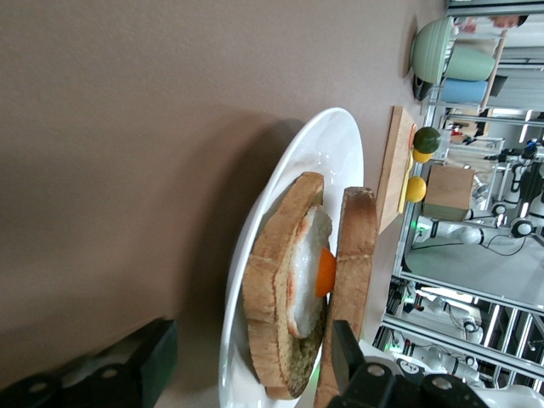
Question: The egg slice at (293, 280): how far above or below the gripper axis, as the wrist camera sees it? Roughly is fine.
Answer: up: 18 millimeters

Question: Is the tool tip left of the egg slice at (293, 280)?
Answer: yes

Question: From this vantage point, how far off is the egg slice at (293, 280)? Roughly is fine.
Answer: 189 millimeters

